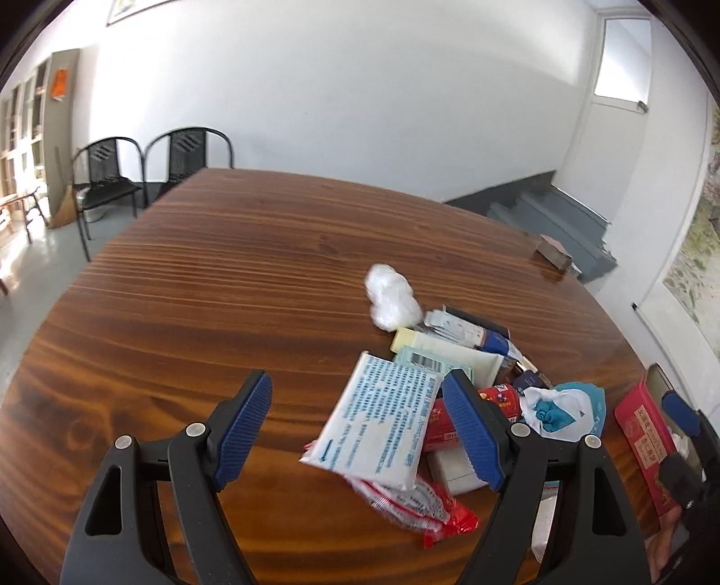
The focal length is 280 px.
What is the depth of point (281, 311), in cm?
24.8
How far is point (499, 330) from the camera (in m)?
0.265
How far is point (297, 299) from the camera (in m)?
0.265
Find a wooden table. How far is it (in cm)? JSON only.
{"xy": [225, 279], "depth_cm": 26.4}
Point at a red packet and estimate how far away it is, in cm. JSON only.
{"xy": [450, 518], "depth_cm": 11.6}
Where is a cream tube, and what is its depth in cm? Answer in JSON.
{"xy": [443, 356], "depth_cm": 21.5}
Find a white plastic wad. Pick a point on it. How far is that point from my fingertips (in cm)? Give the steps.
Where the fingertips would meet: at (355, 372), depth ≈ 13.1 cm
White plastic wad: at (389, 293), depth ≈ 25.2 cm
Forward = object depth - fingertip depth = 25.2 - 13.1 = 12.1 cm
Right of the fingertips ≈ 3.2 cm
Down from the fingertips ≈ -4.2 cm
Total distance = √(forward² + right² + down²) = √(12.1² + 3.2² + (-4.2)²) = 13.2 cm
